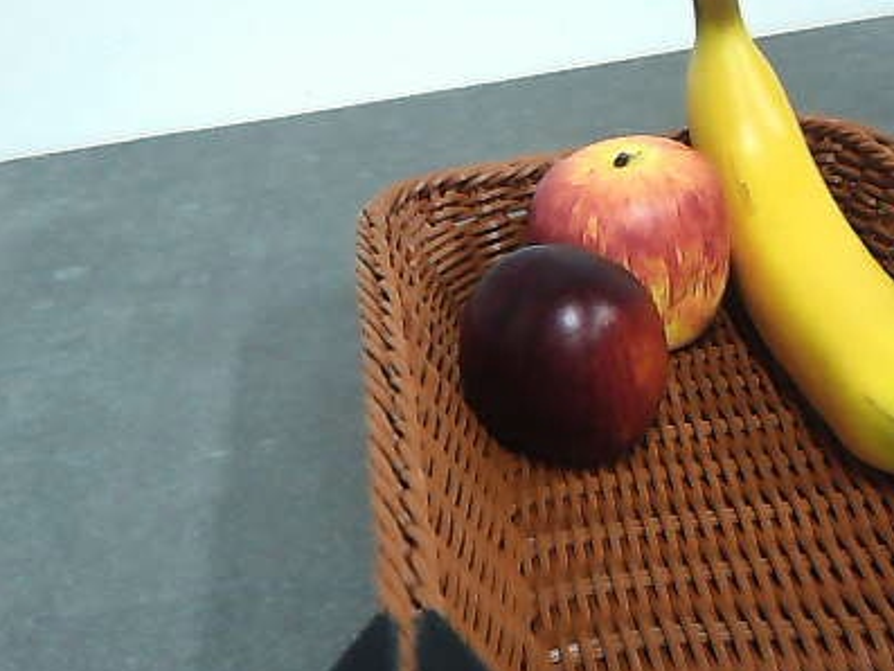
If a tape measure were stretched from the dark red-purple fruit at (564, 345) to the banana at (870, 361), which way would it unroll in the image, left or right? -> right
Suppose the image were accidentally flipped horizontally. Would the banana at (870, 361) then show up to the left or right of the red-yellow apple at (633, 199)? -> left
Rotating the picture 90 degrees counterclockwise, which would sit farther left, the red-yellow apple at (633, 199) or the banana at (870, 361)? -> the red-yellow apple
